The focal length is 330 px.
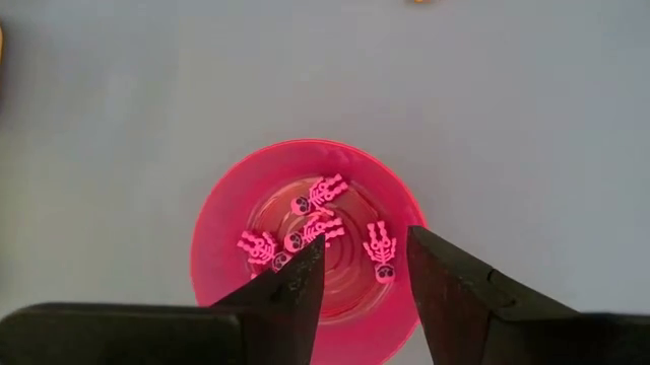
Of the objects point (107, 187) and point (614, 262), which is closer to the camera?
point (614, 262)

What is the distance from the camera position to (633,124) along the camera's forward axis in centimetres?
18.9

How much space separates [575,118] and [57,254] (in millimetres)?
340

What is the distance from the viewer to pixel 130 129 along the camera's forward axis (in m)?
0.215

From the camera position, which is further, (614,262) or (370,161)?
(614,262)

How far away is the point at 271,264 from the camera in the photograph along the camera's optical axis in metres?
0.191

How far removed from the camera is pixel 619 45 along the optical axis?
19.1cm

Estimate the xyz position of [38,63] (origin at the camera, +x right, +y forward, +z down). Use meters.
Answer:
(-0.198, 0.222, -0.084)

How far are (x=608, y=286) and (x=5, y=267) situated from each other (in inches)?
15.09

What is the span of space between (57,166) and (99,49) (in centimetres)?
8.4

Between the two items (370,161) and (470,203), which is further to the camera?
(470,203)

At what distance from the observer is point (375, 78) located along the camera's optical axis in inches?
7.95

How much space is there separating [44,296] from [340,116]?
9.11 inches

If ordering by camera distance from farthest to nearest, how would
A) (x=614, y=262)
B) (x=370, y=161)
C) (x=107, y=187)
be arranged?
1. (x=107, y=187)
2. (x=614, y=262)
3. (x=370, y=161)

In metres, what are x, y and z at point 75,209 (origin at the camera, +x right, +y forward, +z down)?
(-0.169, 0.218, 0.016)

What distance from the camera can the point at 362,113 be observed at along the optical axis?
0.202 m

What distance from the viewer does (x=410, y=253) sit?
9.9 centimetres

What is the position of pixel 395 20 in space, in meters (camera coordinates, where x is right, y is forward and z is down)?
(0.042, 0.202, -0.102)

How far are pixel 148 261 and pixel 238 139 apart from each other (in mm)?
99

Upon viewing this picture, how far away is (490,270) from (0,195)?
0.983 feet

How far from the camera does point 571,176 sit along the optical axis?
19.1 centimetres

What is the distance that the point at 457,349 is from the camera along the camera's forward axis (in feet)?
0.232

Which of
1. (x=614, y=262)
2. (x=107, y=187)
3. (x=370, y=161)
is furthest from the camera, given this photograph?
(x=107, y=187)
